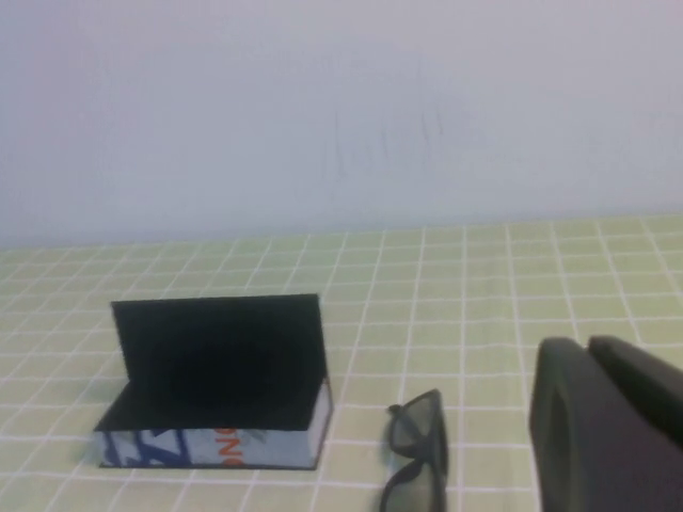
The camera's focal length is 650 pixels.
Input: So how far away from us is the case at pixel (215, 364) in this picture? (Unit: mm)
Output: 493
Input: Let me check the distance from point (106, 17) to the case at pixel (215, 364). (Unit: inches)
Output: 18.9
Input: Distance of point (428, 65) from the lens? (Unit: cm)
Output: 72.1
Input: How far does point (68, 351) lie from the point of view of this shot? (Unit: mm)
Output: 664
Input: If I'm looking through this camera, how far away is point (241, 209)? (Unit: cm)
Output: 85.1
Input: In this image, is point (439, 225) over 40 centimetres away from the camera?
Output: yes
